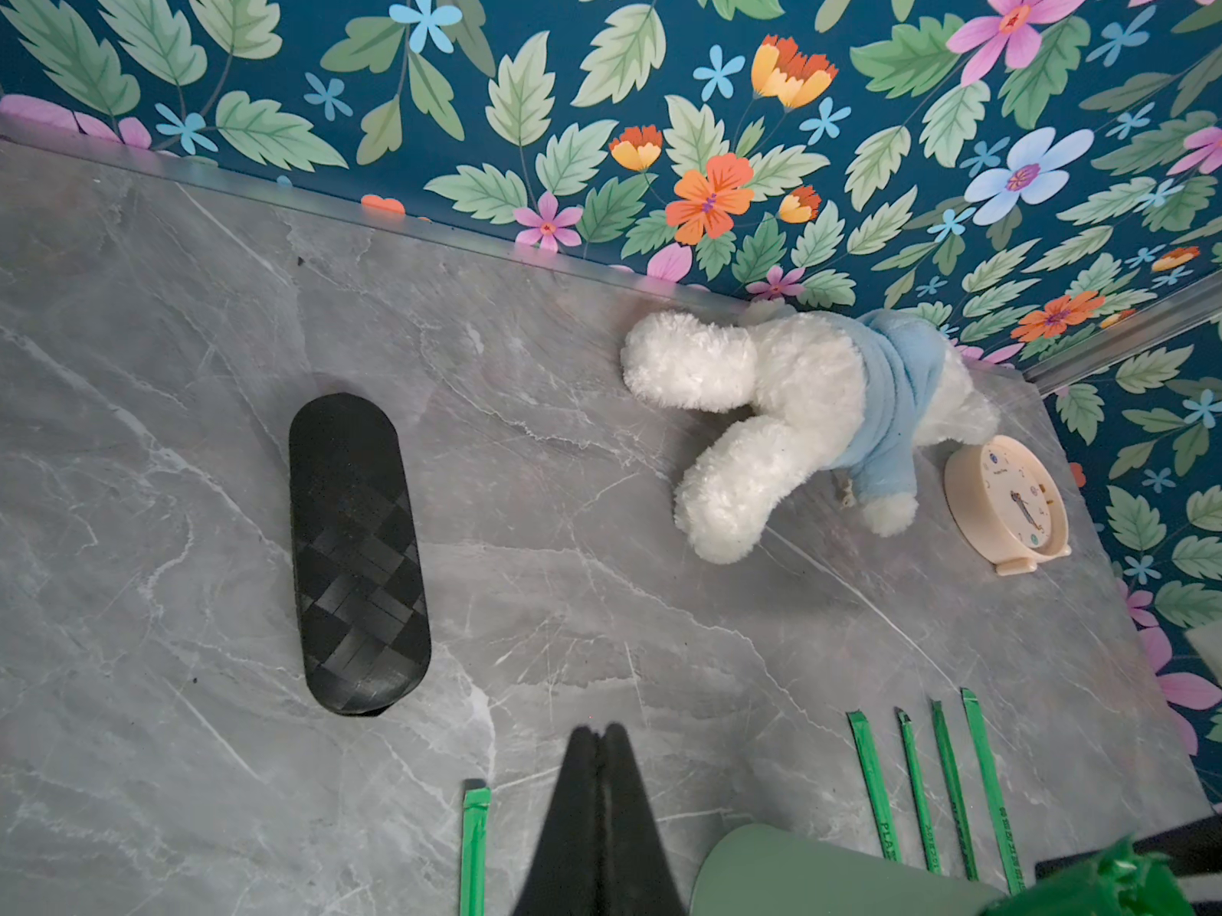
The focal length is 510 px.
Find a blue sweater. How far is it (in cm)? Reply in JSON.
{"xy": [899, 343], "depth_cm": 39.3}
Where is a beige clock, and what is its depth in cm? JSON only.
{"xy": [1001, 489], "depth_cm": 52.0}
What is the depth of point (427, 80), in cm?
32.4
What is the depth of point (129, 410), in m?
0.28
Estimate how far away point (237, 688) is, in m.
0.26
